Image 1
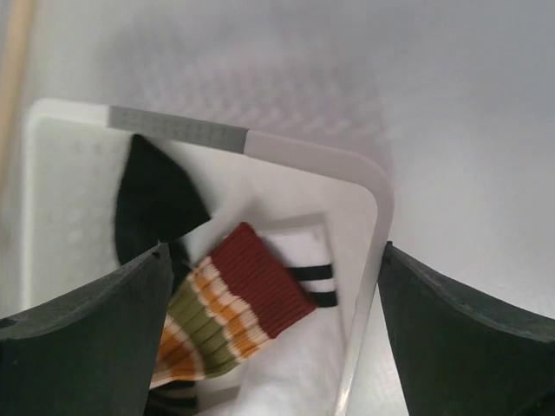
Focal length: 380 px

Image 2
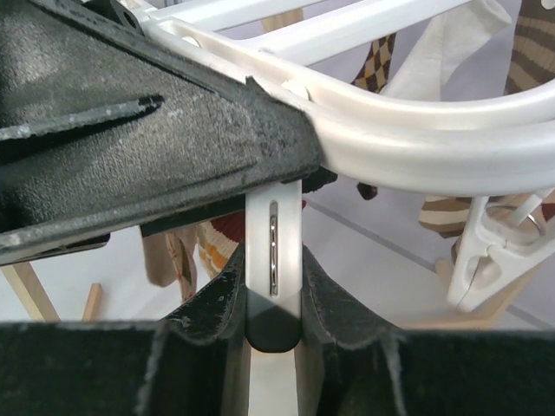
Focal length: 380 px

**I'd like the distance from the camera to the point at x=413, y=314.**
607 mm

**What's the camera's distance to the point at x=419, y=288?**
650 mm

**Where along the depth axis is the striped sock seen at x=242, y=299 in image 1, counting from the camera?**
238 mm

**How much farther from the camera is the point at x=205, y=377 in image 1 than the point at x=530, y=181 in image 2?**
176 mm

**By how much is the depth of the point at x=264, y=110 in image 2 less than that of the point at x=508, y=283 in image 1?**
121 mm

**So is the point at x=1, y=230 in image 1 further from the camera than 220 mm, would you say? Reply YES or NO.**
YES

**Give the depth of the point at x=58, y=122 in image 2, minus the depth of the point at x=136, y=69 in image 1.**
-200 mm

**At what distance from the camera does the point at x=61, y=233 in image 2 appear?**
82 mm

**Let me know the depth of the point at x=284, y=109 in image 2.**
82 mm

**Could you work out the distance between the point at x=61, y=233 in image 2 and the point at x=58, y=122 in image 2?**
24 mm

